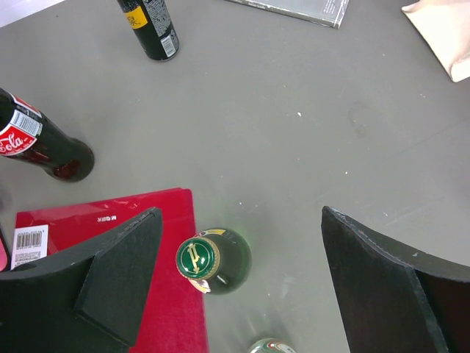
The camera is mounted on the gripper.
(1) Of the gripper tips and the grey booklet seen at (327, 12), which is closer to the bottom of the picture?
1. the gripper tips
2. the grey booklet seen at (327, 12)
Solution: 1
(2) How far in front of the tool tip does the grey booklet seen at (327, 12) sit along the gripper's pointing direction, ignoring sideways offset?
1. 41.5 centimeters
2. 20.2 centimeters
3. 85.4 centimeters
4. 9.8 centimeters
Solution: 1
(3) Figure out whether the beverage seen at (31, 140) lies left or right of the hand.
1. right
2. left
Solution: 2
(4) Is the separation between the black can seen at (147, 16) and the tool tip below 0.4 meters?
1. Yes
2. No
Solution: 1
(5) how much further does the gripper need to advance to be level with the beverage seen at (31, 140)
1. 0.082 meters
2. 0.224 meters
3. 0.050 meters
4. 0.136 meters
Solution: 4
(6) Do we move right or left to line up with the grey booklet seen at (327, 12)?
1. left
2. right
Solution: 2
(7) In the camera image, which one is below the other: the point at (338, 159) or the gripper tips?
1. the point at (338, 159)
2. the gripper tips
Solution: 2
